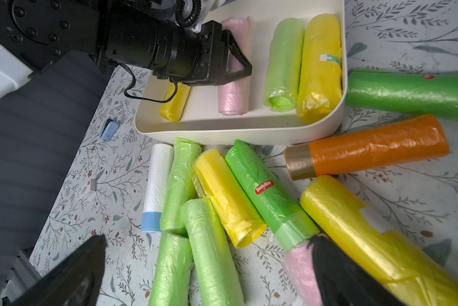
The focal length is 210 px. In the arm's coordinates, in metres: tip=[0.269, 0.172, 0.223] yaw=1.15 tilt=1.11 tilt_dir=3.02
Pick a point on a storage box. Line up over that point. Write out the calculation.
Storage box: at (244, 134)
Where the gripper would land: (293, 260)
Gap right in the picture ≈ -0.033 m
Gap up in the picture ≈ 0.141 m
Picture right, in the arm's axes = (cos(yaw), sin(yaw)) = (cos(1.15), sin(1.15)) = (0.408, 0.913)
Picture up, in the arm's axes = (-sin(yaw), cos(yaw)) = (-0.913, 0.408)
Move = gap right * picture right + gap up * picture up = -0.033 * (0.408, 0.913) + 0.141 * (-0.913, 0.408) = (-0.142, 0.027) m
Target = tip + move = (0.269, 0.172) + (-0.142, 0.027) = (0.127, 0.199) m
Distance to move = sqrt((-0.142)^2 + 0.027^2) = 0.145 m
Lined up before the move (within 0.02 m)? 0.145 >= 0.02, so no
